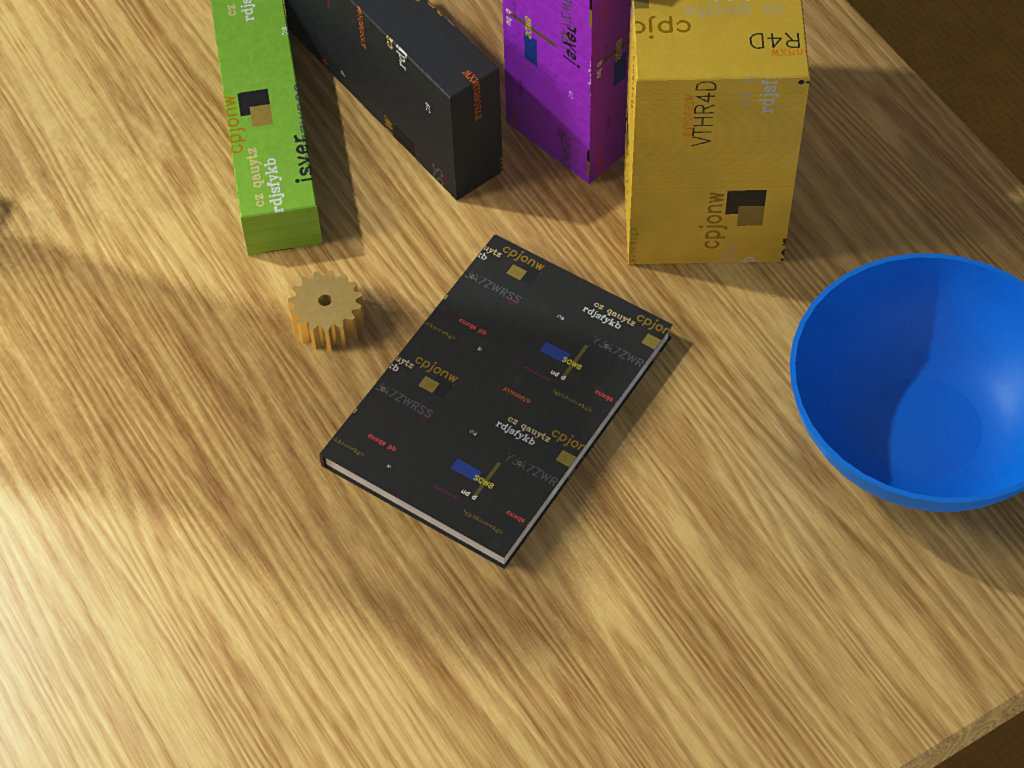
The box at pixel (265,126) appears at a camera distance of 129 cm.
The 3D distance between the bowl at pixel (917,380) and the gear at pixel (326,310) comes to 34 cm.
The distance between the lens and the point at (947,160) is 131 cm.
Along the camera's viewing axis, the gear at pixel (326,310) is 124 cm out.
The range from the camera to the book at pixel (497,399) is 121 cm.
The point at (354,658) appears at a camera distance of 114 cm.
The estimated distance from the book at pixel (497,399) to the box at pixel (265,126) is 23 cm.
